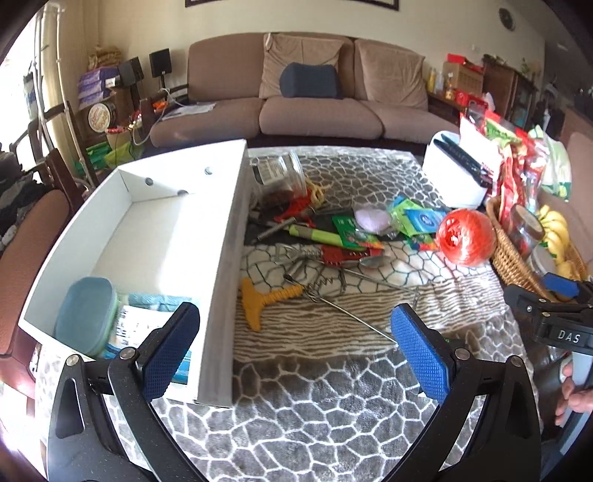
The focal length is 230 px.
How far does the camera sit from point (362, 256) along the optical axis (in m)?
0.307

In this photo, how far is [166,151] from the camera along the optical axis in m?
1.014

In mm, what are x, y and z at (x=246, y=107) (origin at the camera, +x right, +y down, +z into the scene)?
(-257, -695, 1052)

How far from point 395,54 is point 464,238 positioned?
1.631m

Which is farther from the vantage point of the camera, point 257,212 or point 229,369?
point 257,212

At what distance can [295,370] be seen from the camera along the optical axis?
22.2 cm

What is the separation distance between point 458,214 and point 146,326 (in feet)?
1.499

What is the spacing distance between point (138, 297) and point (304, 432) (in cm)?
26.6

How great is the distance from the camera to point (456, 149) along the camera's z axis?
0.411 m

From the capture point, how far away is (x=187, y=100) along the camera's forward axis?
126.3 centimetres

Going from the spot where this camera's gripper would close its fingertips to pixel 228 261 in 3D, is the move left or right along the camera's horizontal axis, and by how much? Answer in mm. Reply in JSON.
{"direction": "left", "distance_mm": 70}

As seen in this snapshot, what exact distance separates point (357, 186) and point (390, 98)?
1.268 meters

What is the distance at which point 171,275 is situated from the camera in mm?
302

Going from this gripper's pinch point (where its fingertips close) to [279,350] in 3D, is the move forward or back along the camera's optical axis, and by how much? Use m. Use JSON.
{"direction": "forward", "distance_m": 0.108}

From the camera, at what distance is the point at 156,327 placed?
0.663 ft

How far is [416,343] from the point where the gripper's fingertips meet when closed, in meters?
0.072

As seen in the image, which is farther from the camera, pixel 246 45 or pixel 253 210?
pixel 246 45

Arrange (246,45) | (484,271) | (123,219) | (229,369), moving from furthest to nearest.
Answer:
1. (246,45)
2. (123,219)
3. (484,271)
4. (229,369)

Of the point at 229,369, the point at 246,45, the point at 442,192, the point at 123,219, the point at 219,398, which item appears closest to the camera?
the point at 219,398

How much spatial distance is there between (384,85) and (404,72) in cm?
22.6

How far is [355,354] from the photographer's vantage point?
23.4 centimetres

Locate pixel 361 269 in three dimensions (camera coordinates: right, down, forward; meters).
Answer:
(0.097, 0.045, 0.323)

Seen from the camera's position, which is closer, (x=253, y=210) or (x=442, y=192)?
(x=253, y=210)

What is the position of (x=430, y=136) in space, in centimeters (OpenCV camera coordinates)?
(77.9, -58.9, 105.0)

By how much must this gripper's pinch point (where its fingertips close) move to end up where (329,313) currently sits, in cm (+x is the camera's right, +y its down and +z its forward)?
(4.3, 5.8, 14.4)

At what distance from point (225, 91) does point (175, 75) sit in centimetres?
53.0

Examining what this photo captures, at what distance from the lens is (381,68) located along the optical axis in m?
1.174
